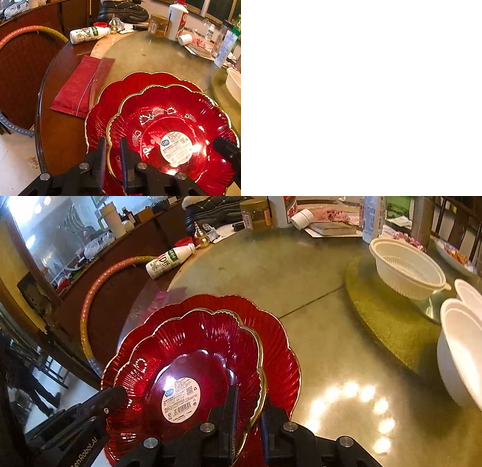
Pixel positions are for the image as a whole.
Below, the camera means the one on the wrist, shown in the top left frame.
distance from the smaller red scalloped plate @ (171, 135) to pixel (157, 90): 6.3 cm
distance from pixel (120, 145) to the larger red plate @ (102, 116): 4.5 cm
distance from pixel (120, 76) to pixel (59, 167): 22.4 cm
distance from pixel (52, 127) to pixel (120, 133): 13.6 cm
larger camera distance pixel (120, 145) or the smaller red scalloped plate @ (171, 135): the smaller red scalloped plate @ (171, 135)
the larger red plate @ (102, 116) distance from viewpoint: 14.2 cm
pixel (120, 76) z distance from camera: 29.3 cm
